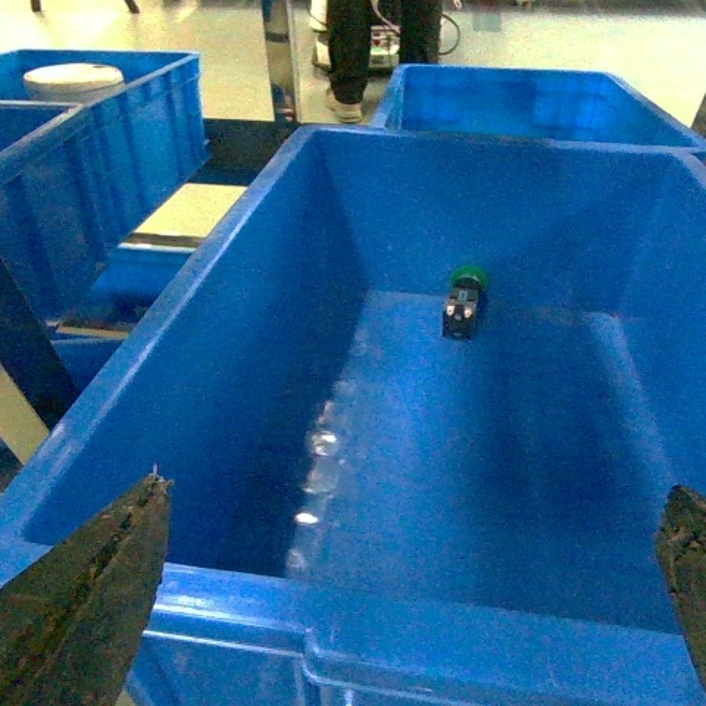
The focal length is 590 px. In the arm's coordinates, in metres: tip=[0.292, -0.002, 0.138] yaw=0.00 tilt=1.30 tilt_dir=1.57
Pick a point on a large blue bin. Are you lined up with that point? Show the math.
Large blue bin: at (494, 647)
Going straight down, the gripper lands at: (392, 660)
Error right in the image ≈ 0.028 m
Error up in the image ≈ 0.004 m
Image right, in the arm's axes = (cos(yaw), sin(yaw)) = (cos(0.00), sin(0.00)) = (1.000, 0.000)
Image up, in the arm's axes = (-sin(yaw), cos(yaw)) = (0.000, 1.000)
Move = error right × image right + error up × image up = 0.028 × (1.000, 0.000) + 0.004 × (0.000, 1.000) = (0.028, 0.004) m
New position = tip + move = (0.292, -0.002) + (0.028, 0.004) = (0.320, 0.002) m
Distance to move = √(0.028² + 0.004²) = 0.028 m
Lined up (within 0.02 m)? 0.028 ≥ 0.02, so no
